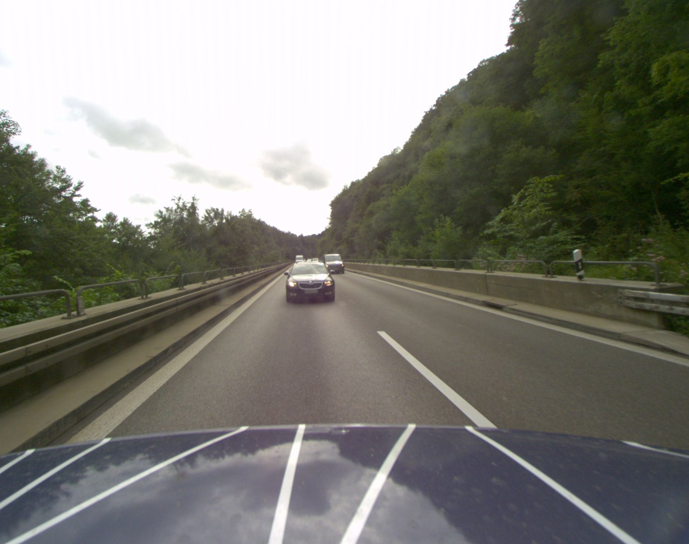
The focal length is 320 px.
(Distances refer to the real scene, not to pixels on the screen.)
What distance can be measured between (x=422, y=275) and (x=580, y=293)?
9084 mm

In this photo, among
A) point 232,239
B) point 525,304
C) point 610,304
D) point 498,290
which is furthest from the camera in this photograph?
point 232,239

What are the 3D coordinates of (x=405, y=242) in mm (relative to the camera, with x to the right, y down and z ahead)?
(6354, -3328, 36734)

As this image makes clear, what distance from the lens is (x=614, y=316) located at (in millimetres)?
6937

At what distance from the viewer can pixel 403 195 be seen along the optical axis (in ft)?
136

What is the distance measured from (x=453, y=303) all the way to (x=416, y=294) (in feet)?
8.01

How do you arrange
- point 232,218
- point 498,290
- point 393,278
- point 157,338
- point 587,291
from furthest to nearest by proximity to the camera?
point 232,218 > point 393,278 > point 498,290 > point 587,291 > point 157,338

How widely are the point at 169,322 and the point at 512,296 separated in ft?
29.7

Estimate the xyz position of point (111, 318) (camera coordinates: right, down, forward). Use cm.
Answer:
(-377, 75, 480)

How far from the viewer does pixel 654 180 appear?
1649 cm

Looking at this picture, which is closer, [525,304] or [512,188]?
[525,304]

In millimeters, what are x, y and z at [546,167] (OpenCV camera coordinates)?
(12359, -6557, 21998)

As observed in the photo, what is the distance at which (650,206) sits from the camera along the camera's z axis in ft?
56.0

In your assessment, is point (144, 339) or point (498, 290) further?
point (498, 290)

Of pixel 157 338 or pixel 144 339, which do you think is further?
pixel 157 338

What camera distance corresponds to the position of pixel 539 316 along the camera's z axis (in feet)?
27.3

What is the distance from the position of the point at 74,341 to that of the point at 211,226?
41.1 meters

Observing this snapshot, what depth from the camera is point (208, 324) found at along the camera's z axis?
25.4 ft

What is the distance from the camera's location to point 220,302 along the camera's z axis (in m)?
11.2

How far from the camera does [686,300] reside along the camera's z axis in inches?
244

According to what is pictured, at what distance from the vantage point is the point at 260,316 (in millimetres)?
9447

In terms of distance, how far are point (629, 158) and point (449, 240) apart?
8.98 metres

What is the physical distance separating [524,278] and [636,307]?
3389 millimetres
